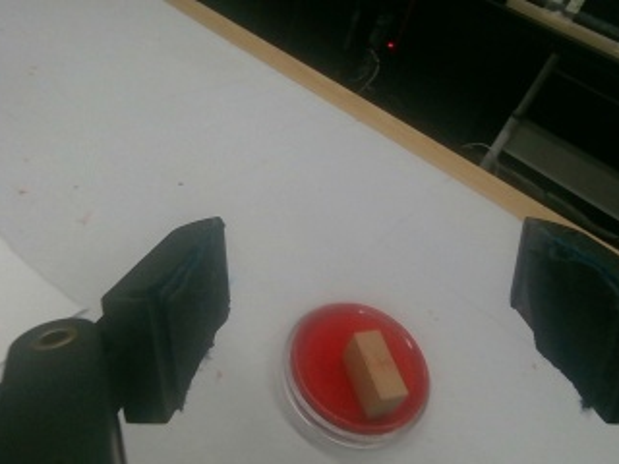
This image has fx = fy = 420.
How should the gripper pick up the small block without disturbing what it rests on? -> Grip its sides gently and lift straight up
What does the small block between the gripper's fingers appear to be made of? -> Wood
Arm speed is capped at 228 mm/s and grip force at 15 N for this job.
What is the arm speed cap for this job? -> 228 mm/s
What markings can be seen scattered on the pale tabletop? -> Small specks and reddish smudges
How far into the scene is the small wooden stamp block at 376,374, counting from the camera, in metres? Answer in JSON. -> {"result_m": 0.192}
